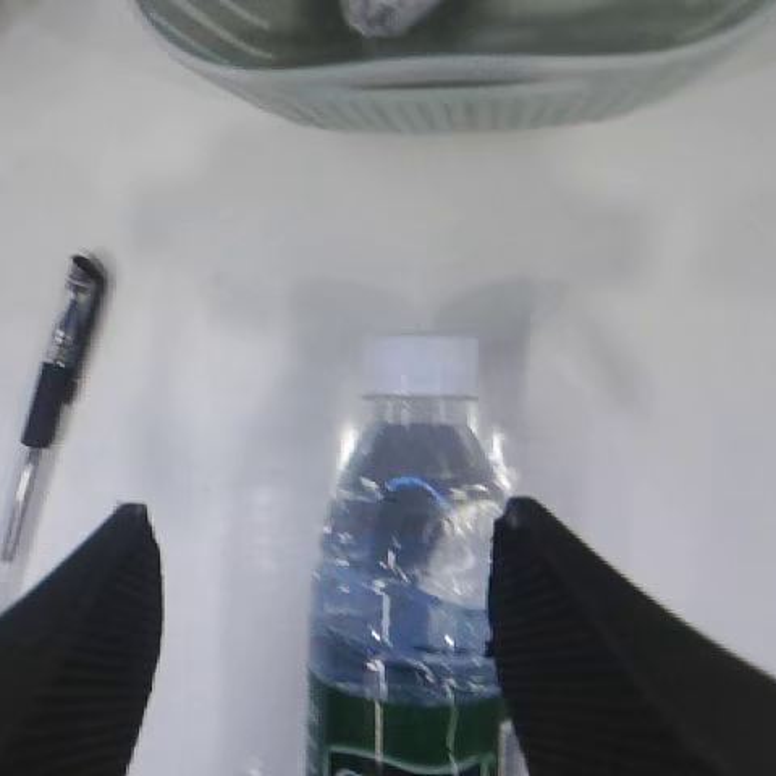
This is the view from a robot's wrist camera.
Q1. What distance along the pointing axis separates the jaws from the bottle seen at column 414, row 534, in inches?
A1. Around 2.8 inches.

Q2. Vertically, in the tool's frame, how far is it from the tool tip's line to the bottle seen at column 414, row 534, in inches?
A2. Down 2.2 inches.

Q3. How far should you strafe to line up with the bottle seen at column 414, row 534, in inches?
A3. Right 1.0 inches.

